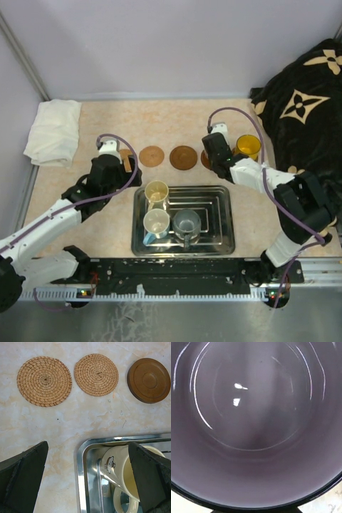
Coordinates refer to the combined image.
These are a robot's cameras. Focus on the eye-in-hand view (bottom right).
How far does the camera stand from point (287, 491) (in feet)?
0.321

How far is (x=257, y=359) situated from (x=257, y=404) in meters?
0.019

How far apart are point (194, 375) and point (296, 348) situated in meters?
0.045

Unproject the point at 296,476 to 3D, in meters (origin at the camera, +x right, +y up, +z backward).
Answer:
(0.015, -0.018, -0.104)

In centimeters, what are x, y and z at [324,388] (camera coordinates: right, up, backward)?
(2.8, 1.6, -12.0)

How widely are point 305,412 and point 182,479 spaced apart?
0.201 ft

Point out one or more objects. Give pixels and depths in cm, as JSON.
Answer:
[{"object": "purple cup", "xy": [250, 385], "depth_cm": 12.8}]

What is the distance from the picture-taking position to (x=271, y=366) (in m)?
0.127

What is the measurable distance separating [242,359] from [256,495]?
0.060 m

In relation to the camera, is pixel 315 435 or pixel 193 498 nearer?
pixel 193 498

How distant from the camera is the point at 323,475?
9.6 cm

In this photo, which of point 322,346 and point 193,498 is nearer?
point 193,498

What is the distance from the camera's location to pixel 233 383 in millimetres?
128

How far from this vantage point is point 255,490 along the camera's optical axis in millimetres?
101

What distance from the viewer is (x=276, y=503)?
0.094m

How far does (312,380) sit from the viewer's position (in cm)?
12.5

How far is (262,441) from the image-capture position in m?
0.129
